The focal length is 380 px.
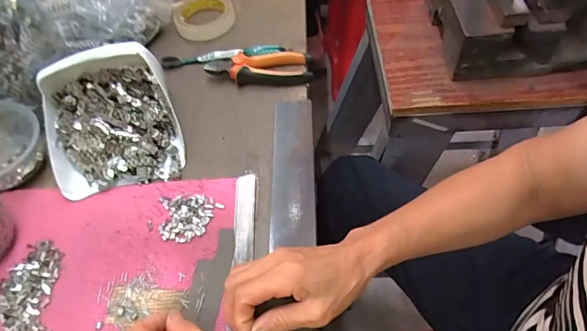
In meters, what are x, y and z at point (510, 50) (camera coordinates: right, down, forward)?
(0.298, -0.158, 0.529)

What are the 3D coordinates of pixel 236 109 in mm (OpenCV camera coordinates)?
(-79, -77, 532)

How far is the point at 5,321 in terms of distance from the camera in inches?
14.68

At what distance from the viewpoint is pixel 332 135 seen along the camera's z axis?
1.071 meters

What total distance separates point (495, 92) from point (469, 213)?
0.268 meters

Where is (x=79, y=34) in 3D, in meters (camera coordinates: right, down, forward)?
(-0.319, -0.195, 0.573)

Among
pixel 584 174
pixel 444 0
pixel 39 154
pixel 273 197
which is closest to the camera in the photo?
pixel 584 174

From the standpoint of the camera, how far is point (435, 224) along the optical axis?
359 mm

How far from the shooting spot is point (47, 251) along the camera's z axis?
0.412 metres

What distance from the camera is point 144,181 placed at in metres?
0.460

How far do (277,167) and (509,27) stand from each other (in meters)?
0.359

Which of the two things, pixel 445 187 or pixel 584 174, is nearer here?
pixel 584 174

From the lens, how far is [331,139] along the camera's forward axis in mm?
1093

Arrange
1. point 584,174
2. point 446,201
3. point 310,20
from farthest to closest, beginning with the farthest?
1. point 310,20
2. point 446,201
3. point 584,174

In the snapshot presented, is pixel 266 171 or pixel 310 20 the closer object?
pixel 266 171

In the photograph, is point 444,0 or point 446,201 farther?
point 444,0

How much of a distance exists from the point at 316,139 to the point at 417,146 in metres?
0.852

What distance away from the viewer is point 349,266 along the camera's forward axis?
321 millimetres

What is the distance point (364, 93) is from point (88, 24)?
0.583 m

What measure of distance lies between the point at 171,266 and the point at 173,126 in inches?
7.32

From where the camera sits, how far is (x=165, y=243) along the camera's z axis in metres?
0.408

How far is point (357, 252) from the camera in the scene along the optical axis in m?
0.333

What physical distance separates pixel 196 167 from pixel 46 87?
0.761ft
